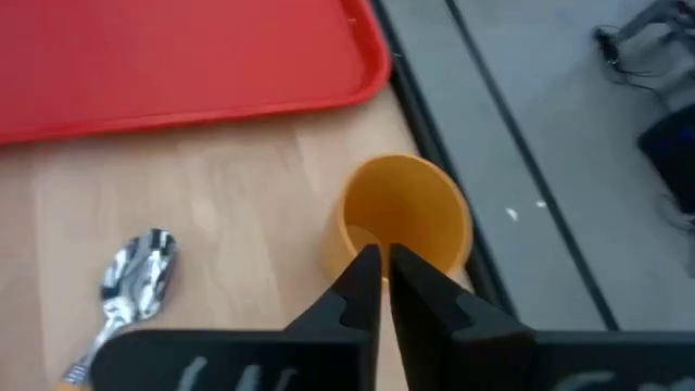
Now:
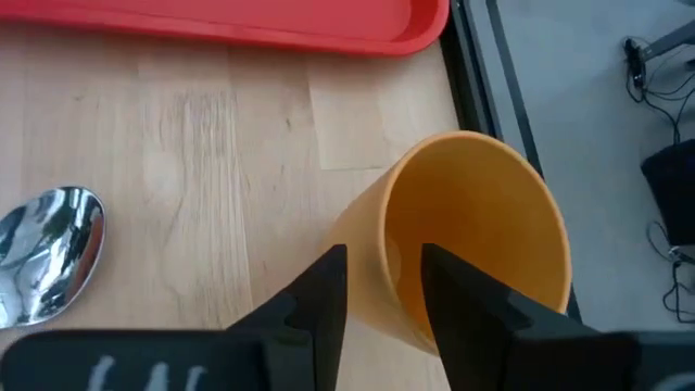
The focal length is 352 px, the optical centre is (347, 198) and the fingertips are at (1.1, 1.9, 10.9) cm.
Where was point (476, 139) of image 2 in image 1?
[397, 158]
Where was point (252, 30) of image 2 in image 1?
[248, 108]
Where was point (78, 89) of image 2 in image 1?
[145, 169]
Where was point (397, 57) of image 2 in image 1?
[357, 103]
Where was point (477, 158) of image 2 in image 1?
[403, 169]
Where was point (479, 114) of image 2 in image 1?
[425, 135]
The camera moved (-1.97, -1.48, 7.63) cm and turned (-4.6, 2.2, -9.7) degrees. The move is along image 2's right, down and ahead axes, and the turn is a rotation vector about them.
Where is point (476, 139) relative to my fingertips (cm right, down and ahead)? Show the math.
Match in image 1: (397, 158)
Lens distortion: small
With the camera's turn undone = (397, 158) rotated by (4.6, -2.2, 9.7) degrees = (392, 137)
Shift in x = 392 - 476 = -84 px
Pixels from centre = 392 - 347 = 45 px
Depth = (focal length × move right - pixels from centre × move ahead) / shift = (352 × (-1.97) - 45 × 7.63) / (-84) = (-693.44 - 343.35) / (-84) = -1036.79 / (-84) = 12.3 cm
Right of the camera = (x - centre x) × depth / focal length = (476 - 347) × 12.3 / 352 = 4.5 cm
Down from the camera = (y - centre y) × depth / focal length = (139 - 198) × 12.3 / 352 = -2.1 cm
Offset = (right, down, depth) - fingertips = (4.5, -2.1, 12.3) - (1.1, 1.9, 10.9) = (3.4, -4.0, 1.4) cm
Between the fingers? no
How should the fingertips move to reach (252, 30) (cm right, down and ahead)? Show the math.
Match in image 1: (248, 108)
Lens distortion: small
With the camera's turn undone = (248, 108) rotated by (4.6, -2.2, 9.7) degrees = (250, 59)
Shift in y = 59 - 30 = 29 px
Pixels from centre = 59 - 198 = -139 px
Depth = (focal length × move down - pixels from centre × move ahead) / shift = (352 × (-1.48) - (-139) × 7.63) / 29 = (-520.96 - (-1060.57)) / 29 = 539.61 / 29 = 18.6 cm
Right of the camera = (x - centre x) × depth / focal length = (252 - 347) × 18.6 / 352 = -5.0 cm
Down from the camera = (y - centre y) × depth / focal length = (30 - 198) × 18.6 / 352 = -8.9 cm
Offset = (right, down, depth) - fingertips = (-5.0, -8.9, 18.6) - (1.1, 1.9, 10.9) = (-6.1, -10.8, 7.7) cm
Between the fingers? no
